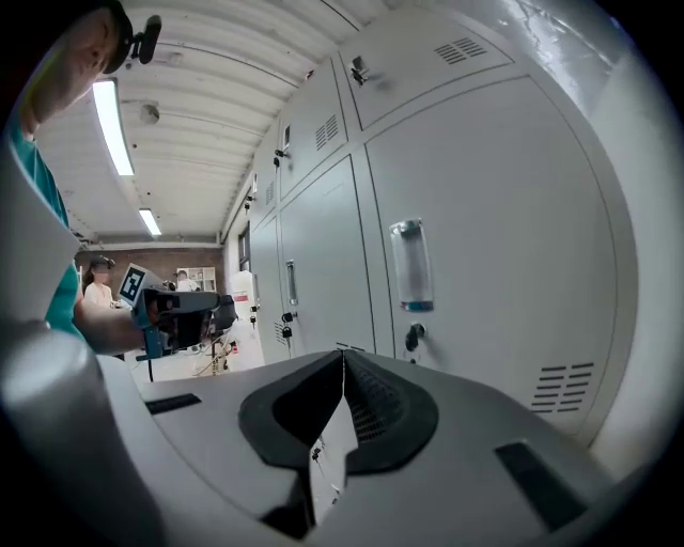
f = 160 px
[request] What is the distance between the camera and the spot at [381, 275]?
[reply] 21.5 centimeters
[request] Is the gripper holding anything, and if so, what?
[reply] No, it's holding nothing.
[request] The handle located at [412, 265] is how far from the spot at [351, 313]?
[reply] 12.5 centimeters
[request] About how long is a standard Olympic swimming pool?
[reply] 50 metres
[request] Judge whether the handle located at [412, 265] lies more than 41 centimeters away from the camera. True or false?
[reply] false
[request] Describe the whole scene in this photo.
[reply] A wide fisheye view looks past a gripper's dark-tipped jaws toward a row of light grey metal lockers with keys in their locks. On the left, a person in a teal top and a dark cap holds a device with a black-and-white square marker on it. Other people are in the background, under a white ridged ceiling with long lights.
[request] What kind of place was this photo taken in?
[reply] An indoor room, like a workshop or lab
